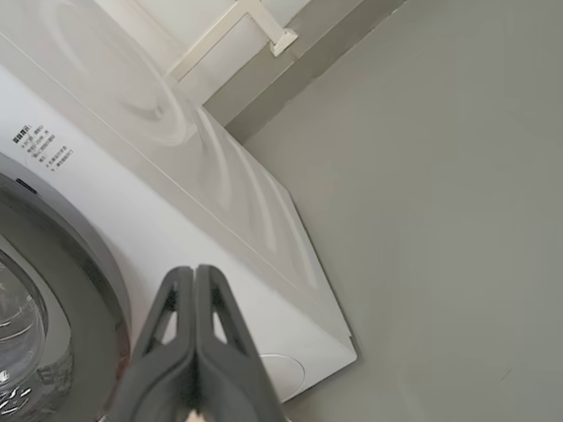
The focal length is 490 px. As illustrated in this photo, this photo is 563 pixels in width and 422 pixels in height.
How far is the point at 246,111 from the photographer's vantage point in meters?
1.295

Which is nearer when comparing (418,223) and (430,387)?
(430,387)

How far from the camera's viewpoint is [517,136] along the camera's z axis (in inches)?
30.15

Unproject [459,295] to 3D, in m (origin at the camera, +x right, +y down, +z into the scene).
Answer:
(0.215, 0.107, 0.653)

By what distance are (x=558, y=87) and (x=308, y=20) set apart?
75.1 centimetres

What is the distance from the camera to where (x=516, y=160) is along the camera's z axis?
2.418 ft

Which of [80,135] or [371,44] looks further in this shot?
[371,44]

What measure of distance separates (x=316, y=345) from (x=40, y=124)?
1.359 ft

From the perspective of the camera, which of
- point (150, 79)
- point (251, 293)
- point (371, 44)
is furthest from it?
point (371, 44)

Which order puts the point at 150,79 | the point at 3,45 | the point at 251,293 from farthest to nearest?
the point at 150,79 → the point at 251,293 → the point at 3,45

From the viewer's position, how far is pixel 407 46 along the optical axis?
3.633 ft

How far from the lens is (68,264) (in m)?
0.439

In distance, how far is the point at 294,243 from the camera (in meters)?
0.787

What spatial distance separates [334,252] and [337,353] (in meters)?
0.241

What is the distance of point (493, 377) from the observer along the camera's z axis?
22.12 inches

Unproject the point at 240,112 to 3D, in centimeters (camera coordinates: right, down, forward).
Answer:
(-11.3, -25.8, 129.1)

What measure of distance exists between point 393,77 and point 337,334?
63.3 cm

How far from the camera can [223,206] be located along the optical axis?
60.1cm

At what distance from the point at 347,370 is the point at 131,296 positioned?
32.7 centimetres

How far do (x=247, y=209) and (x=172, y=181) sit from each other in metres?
0.190

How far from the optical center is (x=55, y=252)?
0.430m

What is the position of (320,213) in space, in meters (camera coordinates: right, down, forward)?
(0.066, 0.006, 0.933)

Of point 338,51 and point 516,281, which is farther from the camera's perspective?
point 338,51
